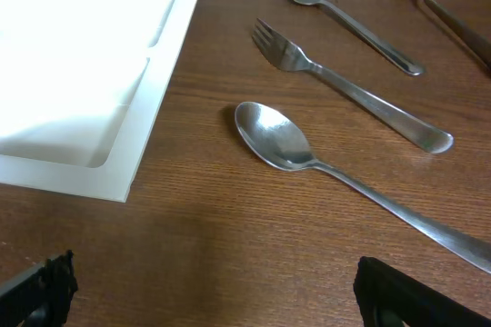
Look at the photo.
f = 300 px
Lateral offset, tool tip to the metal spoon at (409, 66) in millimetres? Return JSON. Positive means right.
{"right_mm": 178}

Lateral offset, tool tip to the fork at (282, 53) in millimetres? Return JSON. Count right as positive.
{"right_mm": 63}

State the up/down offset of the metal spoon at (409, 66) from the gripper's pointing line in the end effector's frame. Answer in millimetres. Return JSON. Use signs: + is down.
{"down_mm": -40}

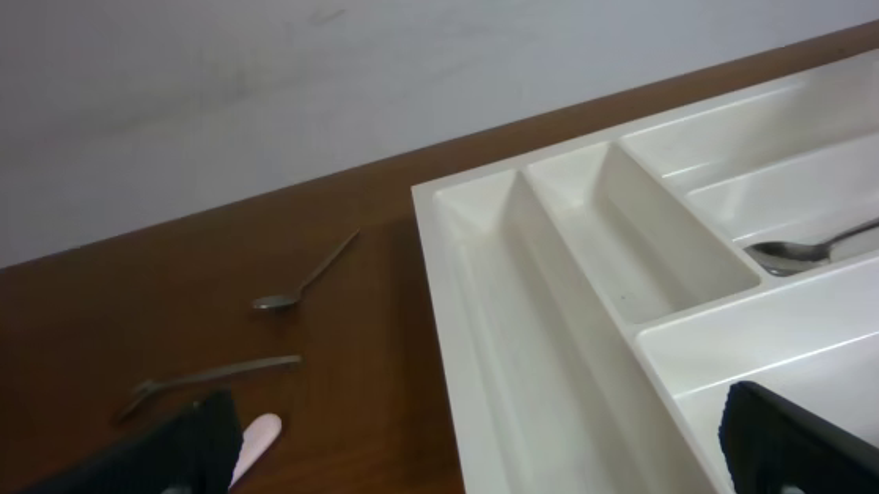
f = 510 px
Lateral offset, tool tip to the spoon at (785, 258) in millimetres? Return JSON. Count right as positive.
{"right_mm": 202}

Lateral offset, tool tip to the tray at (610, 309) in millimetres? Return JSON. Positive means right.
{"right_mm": 66}

